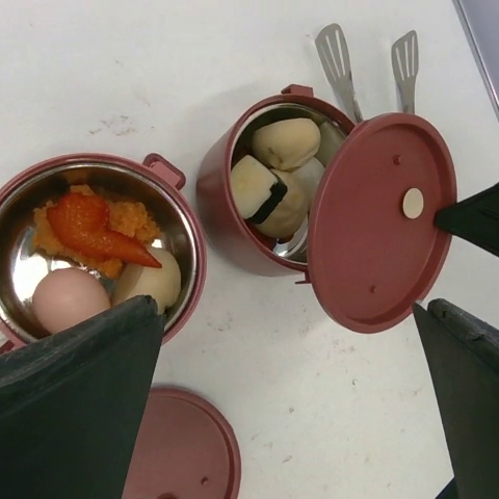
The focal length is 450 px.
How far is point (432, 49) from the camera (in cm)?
60.1
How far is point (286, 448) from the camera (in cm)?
42.5
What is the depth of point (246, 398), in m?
0.410
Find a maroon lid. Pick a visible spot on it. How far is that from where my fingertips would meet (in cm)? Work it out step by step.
Where the fingertips would meet: pixel (290, 306), depth ≈ 14.9 cm
Maroon lid: pixel (377, 250), depth ≈ 30.3 cm
Ahead = object depth - fingertip depth = 30.3 - 14.9 = 15.4 cm
Right of the fingertips ≈ 5.3 cm
Down from the fingertips ≈ -2.0 cm
Total distance = sqrt(ahead^2 + right^2 + down^2) = sqrt(15.4^2 + 5.3^2 + (-2.0)^2) = 16.4 cm
